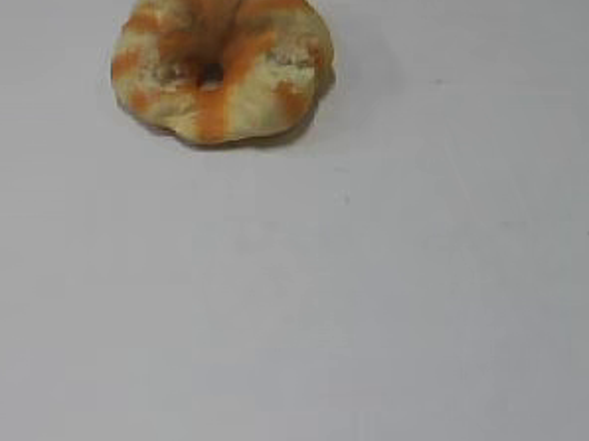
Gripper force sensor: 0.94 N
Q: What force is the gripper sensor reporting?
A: The gripper force sensor is reporting 0.94 N.
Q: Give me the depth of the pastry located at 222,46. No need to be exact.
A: 456 mm.
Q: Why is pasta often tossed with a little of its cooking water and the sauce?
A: The starch in the water helps the sauce thicken and cling to the pasta.
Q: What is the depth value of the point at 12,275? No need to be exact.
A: 380 mm.
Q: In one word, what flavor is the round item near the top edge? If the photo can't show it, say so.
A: Unknown
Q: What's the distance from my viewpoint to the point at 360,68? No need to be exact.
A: 471 mm.
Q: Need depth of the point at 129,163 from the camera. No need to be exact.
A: 425 mm.
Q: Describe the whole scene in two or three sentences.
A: A round, doughnut-like item with orange and cream patches sits at the top left, partly cut off by the edge of the photo. The rest of the view is a plain, pale grey surface with a few faint marks.
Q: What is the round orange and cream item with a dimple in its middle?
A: It looks like a doughnut or similar ring-shaped pastry, possibly a toy one.
